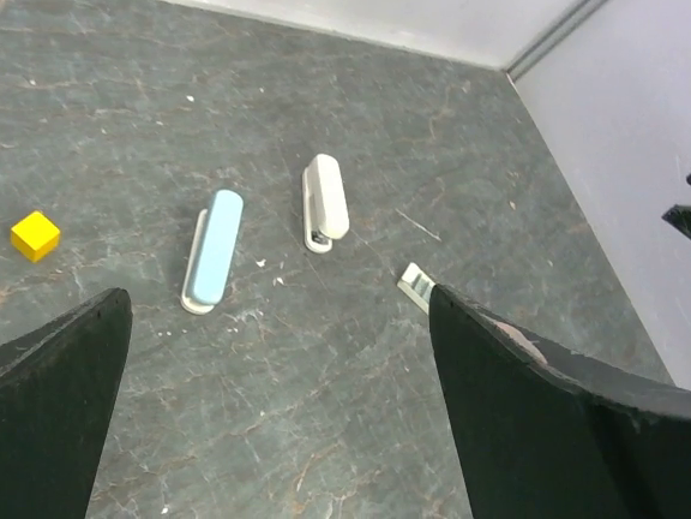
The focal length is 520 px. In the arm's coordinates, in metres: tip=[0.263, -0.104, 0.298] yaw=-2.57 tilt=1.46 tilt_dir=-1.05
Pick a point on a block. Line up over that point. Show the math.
Block: pixel (34, 233)
Spot straight below the gripper: (111, 454)
Offset right in the image ≈ -0.086 m
Offset up in the image ≈ 0.148 m
Image right, in the arm's axes = (cos(yaw), sin(yaw)) = (cos(-2.57), sin(-2.57)) = (-0.841, -0.541)
Image up, in the arm's axes = (-sin(yaw), cos(yaw)) = (0.541, -0.841)
Move = offset right * image right + offset up * image up = -0.086 * (-0.841, -0.541) + 0.148 * (0.541, -0.841) = (0.152, -0.078) m
Goal = tip + move = (0.263, -0.104) + (0.152, -0.078) = (0.415, -0.182) m
Distance to move = sqrt(0.152^2 + (-0.078)^2) = 0.171 m
Already lined up (within 0.02 m)? 0.171 >= 0.02, so no
